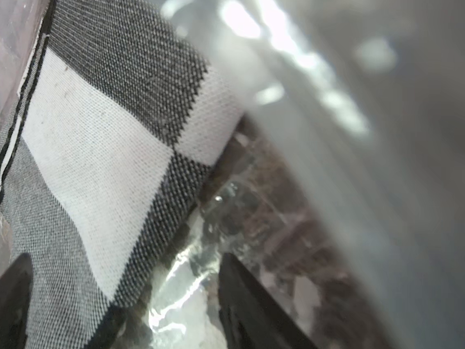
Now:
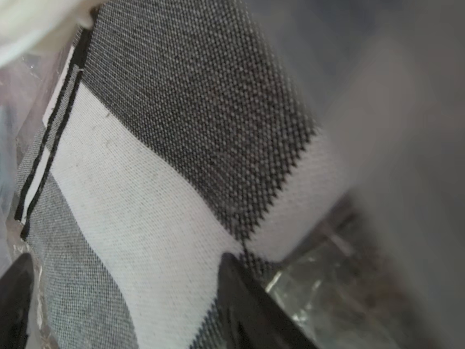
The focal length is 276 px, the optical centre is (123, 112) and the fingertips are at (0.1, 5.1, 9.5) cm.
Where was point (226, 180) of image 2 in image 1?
[157, 99]
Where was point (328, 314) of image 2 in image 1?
[233, 201]
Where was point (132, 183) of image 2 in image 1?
[85, 125]
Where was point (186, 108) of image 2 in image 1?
[128, 47]
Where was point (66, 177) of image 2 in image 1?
[34, 136]
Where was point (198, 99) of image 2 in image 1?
[137, 37]
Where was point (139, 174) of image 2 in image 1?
[91, 115]
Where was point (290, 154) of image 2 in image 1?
[202, 63]
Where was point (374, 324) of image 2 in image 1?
[262, 198]
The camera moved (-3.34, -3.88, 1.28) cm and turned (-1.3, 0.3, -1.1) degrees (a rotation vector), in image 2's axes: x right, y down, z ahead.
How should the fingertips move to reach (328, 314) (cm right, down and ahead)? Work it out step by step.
In image 1: (233, 201)
Lens distortion: small
Without the rotation = (233, 201) rotated by (1.3, -0.3, 1.1) degrees = (229, 196)
Shift in y = 196 - 314 = -118 px
Pixels from centre = 196 - 112 = 84 px
Depth = (focal length * move down - pixels from centre * move ahead) / shift = (276 * (-3.88) - 84 * 1.28) / (-118) = (-1070.88 - 107.52) / (-118) = -1178.4 / (-118) = 10.0 cm
Right of the camera ≈ 7.5 cm
Down from the camera ≈ 6.8 cm
Offset = (right, down, depth) - fingertips = (7.5, 6.8, 10.0) - (0.1, 5.1, 9.5) = (7.4, 1.7, 0.5) cm
Between the fingers? no
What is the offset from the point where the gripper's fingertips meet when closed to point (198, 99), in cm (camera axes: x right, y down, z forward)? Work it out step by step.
In image 1: (137, 37)
Lens distortion: small, but non-square pixels can throw off triangulation
Depth by eye ≈ 15.0 cm
Right of the camera = (x - centre x) * depth / focal length = (198 - 123) * 15.0 / 276 = 4.1 cm
Down from the camera = (y - centre y) * depth / focal length = (99 - 112) * 15.0 / 276 = -0.7 cm
Offset = (right, down, depth) - fingertips = (4.1, -0.7, 15.0) - (0.1, 5.1, 9.5) = (4.0, -5.8, 5.5) cm
Between the fingers? no
